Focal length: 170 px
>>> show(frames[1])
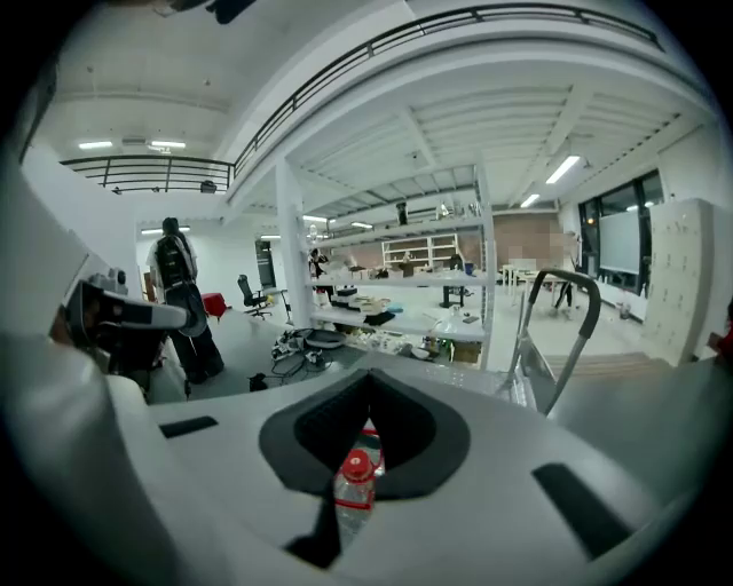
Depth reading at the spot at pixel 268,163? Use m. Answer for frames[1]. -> Roughly 1.93m from the viewpoint.
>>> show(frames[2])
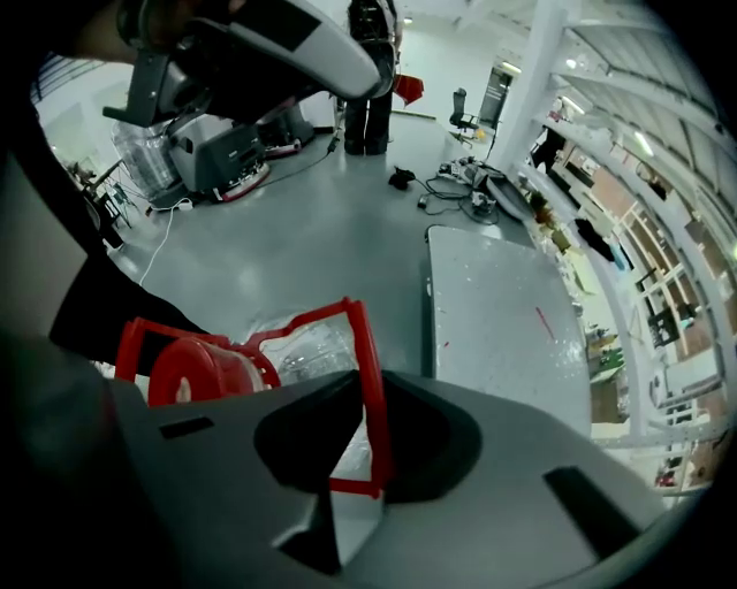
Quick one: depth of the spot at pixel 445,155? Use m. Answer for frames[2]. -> Its depth is about 1.56m.
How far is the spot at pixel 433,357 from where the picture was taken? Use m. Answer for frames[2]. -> 0.37m, roughly.
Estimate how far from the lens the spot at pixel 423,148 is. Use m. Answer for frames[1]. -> Its depth is about 1.92m.
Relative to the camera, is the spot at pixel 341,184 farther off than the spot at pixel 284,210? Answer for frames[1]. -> yes
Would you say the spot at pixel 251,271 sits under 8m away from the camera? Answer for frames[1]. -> yes
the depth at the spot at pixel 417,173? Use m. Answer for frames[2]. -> 1.23m from the camera.
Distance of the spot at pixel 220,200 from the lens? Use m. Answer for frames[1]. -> It's roughly 3.00m from the lens.
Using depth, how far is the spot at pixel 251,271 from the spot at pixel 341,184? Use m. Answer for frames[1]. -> Around 3.78m, point to point.
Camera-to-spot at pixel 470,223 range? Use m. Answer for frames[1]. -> Depth: 1.02m.
